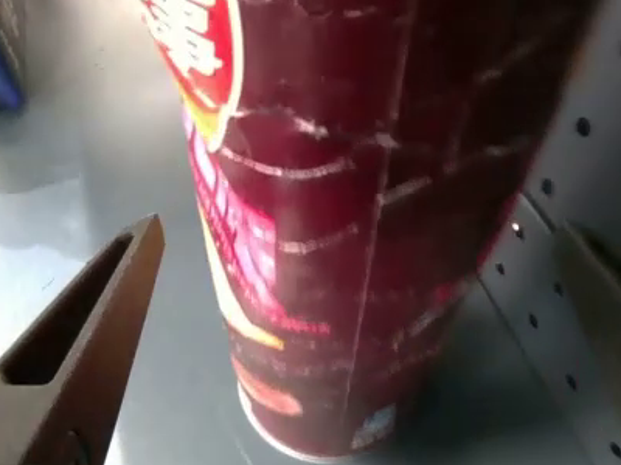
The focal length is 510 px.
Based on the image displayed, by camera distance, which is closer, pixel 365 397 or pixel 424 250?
pixel 424 250

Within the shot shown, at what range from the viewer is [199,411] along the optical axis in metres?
0.196

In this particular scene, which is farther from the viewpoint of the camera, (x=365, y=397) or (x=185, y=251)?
(x=185, y=251)

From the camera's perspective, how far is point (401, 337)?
0.104 m

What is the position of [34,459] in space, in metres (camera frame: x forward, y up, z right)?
(0.068, -0.031, -0.037)

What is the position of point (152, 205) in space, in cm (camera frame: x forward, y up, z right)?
(24.6, 1.3, -7.5)

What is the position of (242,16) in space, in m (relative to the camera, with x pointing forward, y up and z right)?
(0.056, 0.024, -0.007)

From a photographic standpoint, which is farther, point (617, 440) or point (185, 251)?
point (185, 251)

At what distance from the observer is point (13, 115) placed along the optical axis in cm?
27.9

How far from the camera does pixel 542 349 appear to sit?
0.606 feet

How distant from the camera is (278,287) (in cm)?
9.3

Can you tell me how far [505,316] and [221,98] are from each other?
0.559ft

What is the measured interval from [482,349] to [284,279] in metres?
0.136

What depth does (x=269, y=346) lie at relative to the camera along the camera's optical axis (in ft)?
0.366

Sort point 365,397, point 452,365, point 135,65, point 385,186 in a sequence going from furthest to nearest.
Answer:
point 135,65, point 452,365, point 365,397, point 385,186

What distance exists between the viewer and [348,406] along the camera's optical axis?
0.130 meters

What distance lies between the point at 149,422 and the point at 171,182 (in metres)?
0.115

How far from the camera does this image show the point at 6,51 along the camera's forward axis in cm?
27.2

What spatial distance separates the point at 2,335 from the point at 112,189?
81 mm

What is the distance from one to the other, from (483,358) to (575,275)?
0.320 feet

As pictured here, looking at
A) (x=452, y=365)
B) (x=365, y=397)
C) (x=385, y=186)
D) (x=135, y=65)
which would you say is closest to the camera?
(x=385, y=186)

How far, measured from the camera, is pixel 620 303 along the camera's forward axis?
0.302 feet

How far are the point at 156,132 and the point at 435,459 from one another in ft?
0.681
